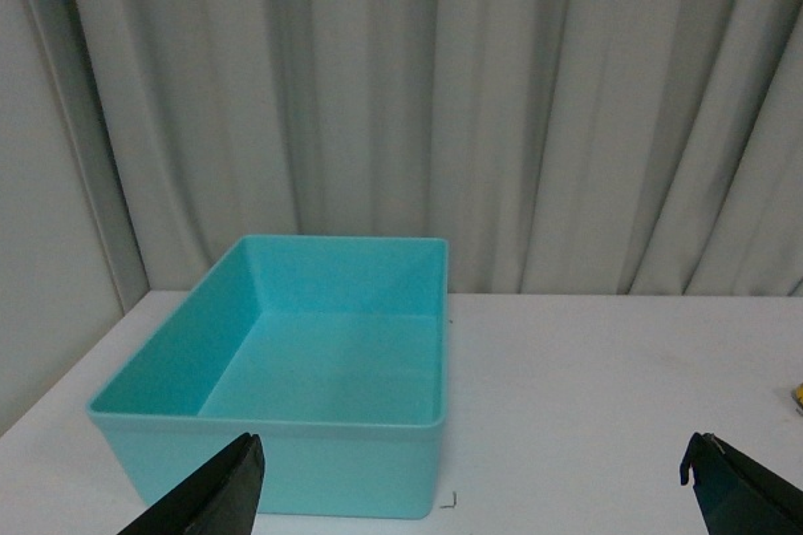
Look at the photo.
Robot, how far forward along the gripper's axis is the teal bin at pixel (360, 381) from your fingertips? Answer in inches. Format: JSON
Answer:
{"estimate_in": 14.1}
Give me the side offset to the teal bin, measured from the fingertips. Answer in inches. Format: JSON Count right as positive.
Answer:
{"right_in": -2.7}
